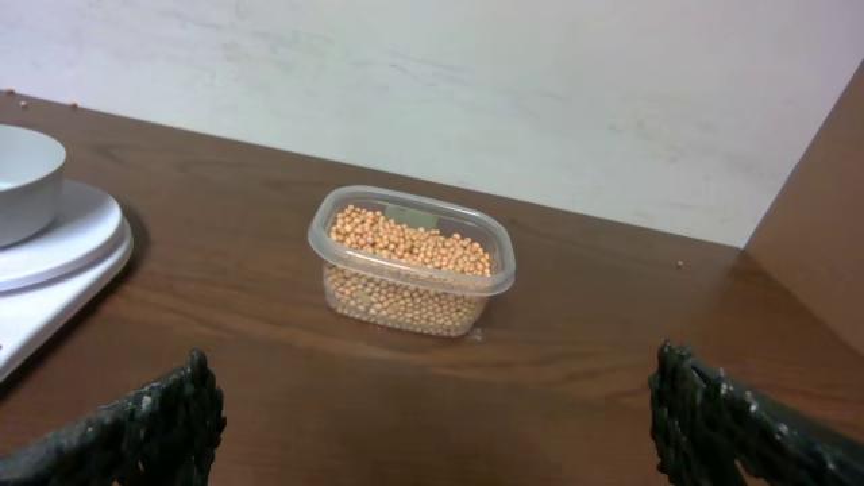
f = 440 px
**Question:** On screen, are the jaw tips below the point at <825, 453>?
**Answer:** nope

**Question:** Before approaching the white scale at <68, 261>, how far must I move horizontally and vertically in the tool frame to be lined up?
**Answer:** 0.233 m to the left, then 0.057 m down

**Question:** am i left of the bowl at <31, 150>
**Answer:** nope

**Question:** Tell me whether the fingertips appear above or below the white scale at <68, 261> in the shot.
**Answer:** below

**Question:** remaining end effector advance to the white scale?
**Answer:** approximately 0.175 m

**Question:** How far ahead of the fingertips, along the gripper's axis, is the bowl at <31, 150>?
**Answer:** approximately 0.228 m

